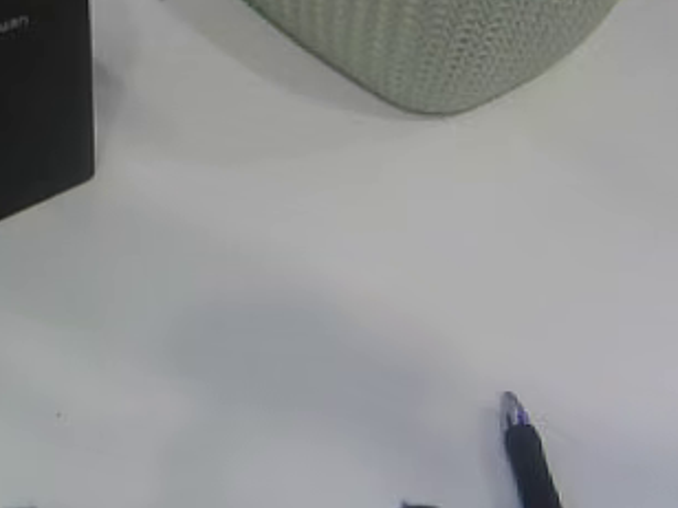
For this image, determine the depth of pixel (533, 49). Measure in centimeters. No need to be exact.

48

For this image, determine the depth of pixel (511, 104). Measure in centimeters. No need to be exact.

51

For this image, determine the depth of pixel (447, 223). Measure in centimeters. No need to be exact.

45

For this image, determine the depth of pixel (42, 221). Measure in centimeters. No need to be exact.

42

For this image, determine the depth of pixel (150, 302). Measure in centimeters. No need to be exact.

40

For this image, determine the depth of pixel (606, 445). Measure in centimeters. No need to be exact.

39

